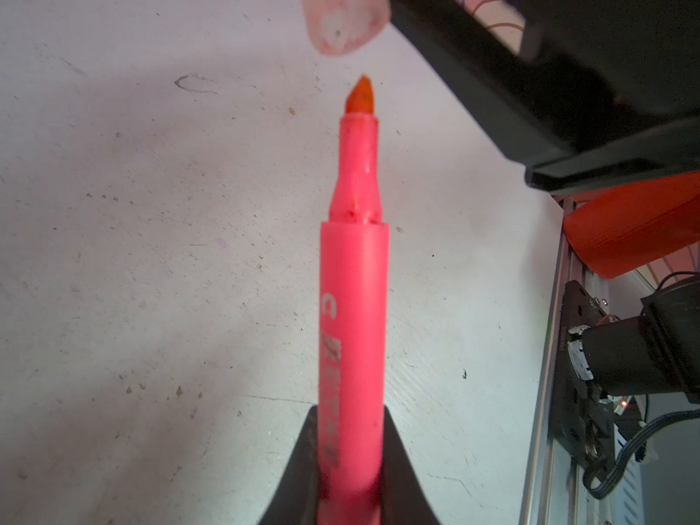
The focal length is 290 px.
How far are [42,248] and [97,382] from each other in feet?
0.21

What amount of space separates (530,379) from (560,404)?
2.8 centimetres

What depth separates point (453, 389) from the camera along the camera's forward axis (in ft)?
0.73

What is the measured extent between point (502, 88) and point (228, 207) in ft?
0.55

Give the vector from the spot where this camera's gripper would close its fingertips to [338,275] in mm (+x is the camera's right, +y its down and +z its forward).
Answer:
(0, -47, -38)

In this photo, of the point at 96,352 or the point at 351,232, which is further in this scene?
the point at 96,352

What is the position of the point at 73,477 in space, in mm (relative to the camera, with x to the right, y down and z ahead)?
(-107, 78, 113)

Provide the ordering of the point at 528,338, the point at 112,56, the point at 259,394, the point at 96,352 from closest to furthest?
the point at 96,352
the point at 259,394
the point at 112,56
the point at 528,338

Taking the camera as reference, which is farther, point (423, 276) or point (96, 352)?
point (423, 276)

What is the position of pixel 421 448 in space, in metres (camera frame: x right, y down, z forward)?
(0.046, 0.111, 0.191)

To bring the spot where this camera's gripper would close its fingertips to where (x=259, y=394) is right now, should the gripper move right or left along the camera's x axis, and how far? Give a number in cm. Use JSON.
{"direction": "left", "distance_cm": 4.6}

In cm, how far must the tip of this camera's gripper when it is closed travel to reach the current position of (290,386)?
8.0

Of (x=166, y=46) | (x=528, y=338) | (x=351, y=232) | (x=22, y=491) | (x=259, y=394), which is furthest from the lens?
(x=528, y=338)

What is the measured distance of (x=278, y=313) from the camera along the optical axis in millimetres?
179

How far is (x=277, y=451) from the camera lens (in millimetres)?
151

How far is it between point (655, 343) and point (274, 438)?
0.31 meters

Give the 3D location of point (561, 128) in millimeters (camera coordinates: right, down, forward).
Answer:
(49, -29, 69)

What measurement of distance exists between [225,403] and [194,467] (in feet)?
0.09

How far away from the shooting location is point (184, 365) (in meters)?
0.14

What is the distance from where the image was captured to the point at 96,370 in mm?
128

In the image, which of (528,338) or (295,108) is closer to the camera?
(295,108)

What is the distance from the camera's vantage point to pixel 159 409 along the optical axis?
0.439 feet

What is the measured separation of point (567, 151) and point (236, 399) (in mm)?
164

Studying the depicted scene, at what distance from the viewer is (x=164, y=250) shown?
0.16m

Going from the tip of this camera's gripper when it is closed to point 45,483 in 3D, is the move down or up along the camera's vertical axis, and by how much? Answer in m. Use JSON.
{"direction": "down", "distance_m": 0.027}

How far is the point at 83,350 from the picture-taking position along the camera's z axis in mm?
128

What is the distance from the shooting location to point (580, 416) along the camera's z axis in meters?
0.27
